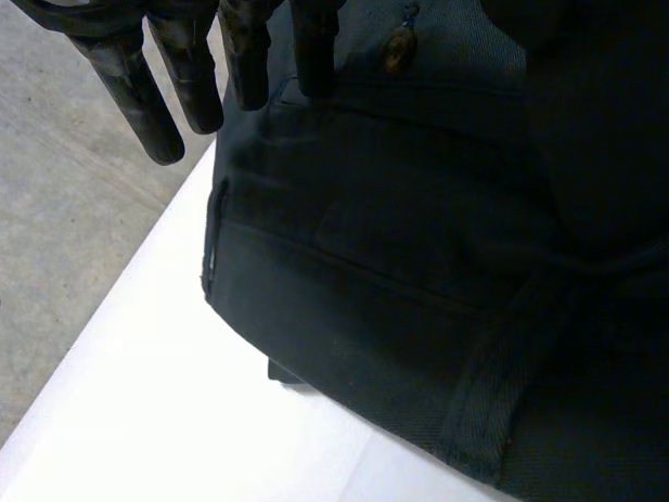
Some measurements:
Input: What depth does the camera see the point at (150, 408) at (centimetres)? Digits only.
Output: 26.7
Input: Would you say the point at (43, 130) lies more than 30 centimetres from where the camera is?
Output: Yep
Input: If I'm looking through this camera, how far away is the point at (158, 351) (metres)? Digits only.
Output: 0.310
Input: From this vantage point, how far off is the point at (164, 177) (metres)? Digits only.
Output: 0.609
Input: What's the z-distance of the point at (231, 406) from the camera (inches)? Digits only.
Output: 8.1
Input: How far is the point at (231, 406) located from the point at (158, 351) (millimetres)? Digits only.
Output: 130
